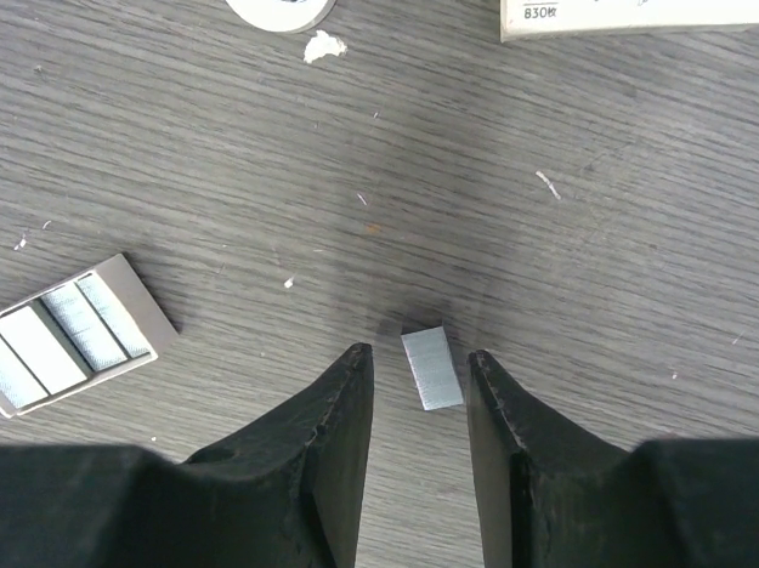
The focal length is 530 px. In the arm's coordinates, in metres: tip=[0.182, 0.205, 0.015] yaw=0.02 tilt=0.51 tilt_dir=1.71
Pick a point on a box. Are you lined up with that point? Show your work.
Box: at (85, 330)
Going straight down, the gripper lands at: (418, 356)
Offset right in the image ≈ -0.096 m
Offset up in the image ≈ 0.008 m
Image right, in the arm's axes = (cos(yaw), sin(yaw)) = (cos(0.02), sin(0.02)) = (1.000, 0.020)
Image up, in the arm's axes = (-sin(yaw), cos(yaw)) = (-0.020, 1.000)
Move = offset right · image right + offset up · image up = -0.096 · (1.000, 0.020) + 0.008 · (-0.020, 1.000) = (-0.096, 0.006) m
New position = tip + move = (0.182, 0.205) + (-0.096, 0.006) = (0.086, 0.211) m
Length of the move = √((-0.096)² + 0.006²) = 0.096 m
Lined up (within 0.02 m)? 0.096 ≥ 0.02, so no
